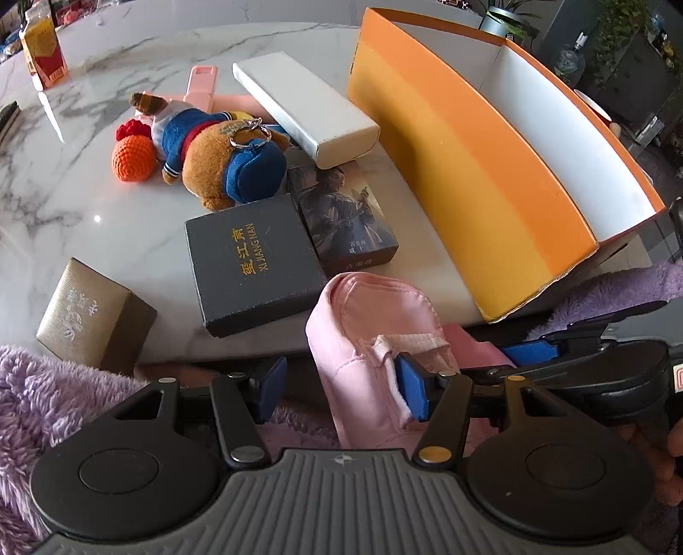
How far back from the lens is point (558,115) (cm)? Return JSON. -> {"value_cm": 28.2}
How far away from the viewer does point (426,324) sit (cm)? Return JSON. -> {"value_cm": 17.1}
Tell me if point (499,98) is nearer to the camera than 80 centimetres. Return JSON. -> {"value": true}
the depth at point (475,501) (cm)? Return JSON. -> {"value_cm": 4.4}
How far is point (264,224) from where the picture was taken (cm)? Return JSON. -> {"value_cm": 19.0}
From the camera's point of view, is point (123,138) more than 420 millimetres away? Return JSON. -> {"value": false}
